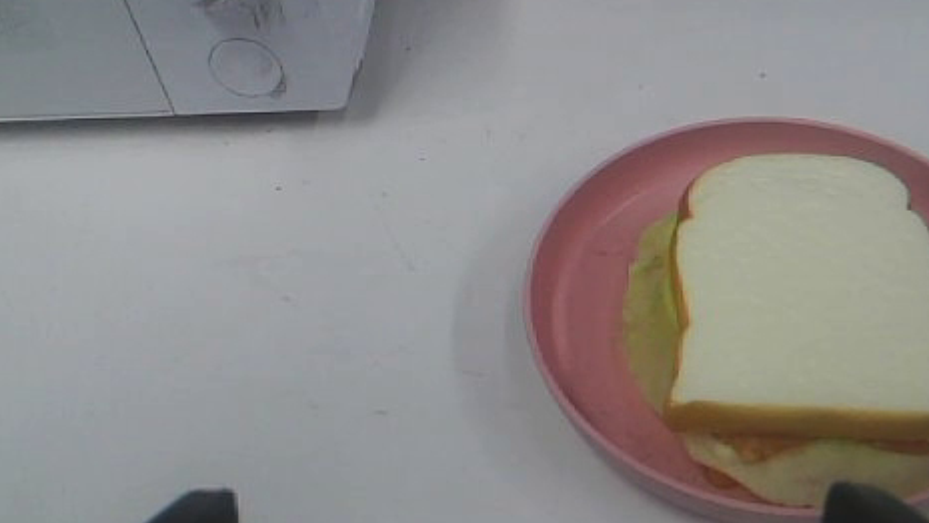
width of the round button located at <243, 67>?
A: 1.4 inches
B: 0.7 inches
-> A
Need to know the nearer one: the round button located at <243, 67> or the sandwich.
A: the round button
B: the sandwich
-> B
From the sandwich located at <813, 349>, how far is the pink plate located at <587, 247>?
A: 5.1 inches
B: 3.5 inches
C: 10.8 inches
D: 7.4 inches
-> A
